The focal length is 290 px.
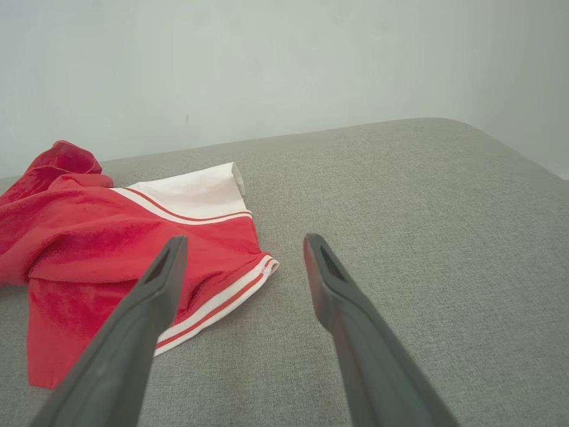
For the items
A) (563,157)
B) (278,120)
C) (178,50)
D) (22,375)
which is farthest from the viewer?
(563,157)

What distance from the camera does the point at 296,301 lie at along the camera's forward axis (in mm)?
212

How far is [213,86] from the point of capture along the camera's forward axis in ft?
1.917

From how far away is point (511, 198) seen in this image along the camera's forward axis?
0.299 metres

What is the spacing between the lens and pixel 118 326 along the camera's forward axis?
6.4 centimetres

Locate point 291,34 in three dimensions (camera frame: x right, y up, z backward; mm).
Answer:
(13, 328, -552)

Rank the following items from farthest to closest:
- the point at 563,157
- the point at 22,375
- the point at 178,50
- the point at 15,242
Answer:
1. the point at 563,157
2. the point at 178,50
3. the point at 15,242
4. the point at 22,375

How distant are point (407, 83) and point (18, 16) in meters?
0.747

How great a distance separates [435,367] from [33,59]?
2.548ft

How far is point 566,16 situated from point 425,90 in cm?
27.6

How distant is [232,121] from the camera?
2.054 ft

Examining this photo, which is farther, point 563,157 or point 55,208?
point 563,157

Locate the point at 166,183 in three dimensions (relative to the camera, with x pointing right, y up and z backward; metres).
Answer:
(-0.118, 0.030, -0.282)

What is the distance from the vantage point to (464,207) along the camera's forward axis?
0.941 ft

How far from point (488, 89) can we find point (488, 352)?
64.3cm

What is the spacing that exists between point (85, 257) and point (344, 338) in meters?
0.218

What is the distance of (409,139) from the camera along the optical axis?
0.424 m

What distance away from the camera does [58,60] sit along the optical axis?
52.2 centimetres

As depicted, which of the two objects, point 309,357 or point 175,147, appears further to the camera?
point 175,147

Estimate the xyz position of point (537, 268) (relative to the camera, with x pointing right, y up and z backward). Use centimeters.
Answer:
(19.2, -4.2, -22.8)

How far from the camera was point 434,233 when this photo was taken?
25.9cm

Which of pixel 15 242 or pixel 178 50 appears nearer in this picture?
pixel 15 242

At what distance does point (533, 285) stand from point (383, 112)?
511 mm
